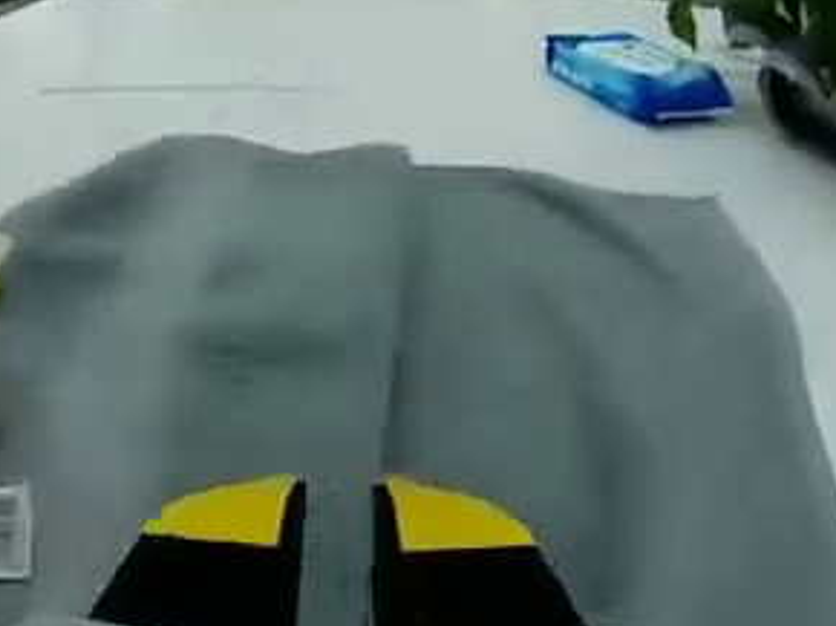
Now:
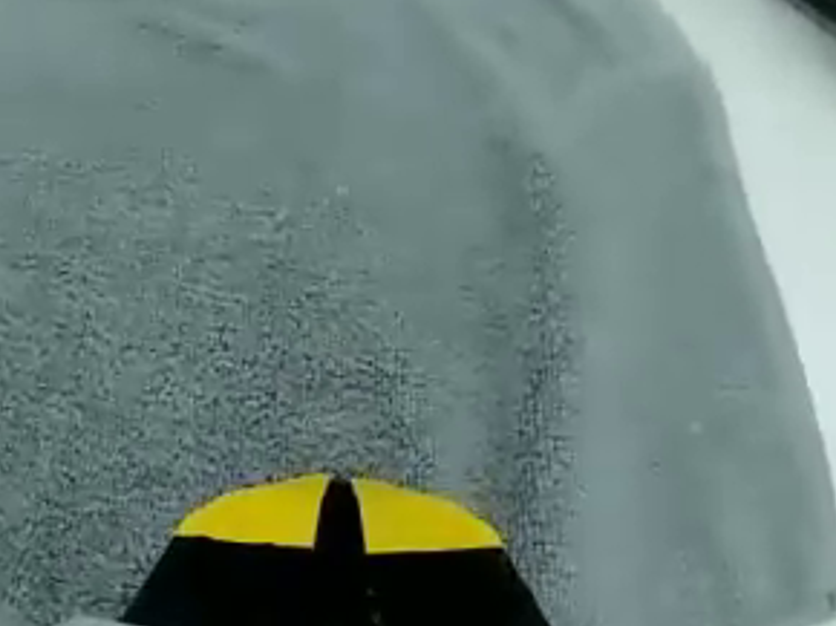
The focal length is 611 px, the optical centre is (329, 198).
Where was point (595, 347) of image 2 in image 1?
[743, 545]
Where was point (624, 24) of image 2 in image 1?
[702, 252]
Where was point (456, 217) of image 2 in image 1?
[621, 476]
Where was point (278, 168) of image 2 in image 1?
[473, 467]
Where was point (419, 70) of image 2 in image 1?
[558, 352]
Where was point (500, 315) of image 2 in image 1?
[671, 544]
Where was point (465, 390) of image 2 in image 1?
[659, 606]
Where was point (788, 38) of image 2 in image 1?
[832, 203]
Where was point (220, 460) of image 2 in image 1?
out of view
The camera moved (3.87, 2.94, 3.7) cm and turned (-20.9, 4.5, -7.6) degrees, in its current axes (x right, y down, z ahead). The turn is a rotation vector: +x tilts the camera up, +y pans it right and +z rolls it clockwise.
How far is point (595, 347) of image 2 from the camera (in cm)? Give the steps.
Match in image 1: (743, 545)
Lens distortion: too large to triangulate
Estimated depth: about 14.1 cm
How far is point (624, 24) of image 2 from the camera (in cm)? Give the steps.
Match in image 1: (702, 252)
Lens distortion: too large to triangulate
Estimated depth: about 25.1 cm
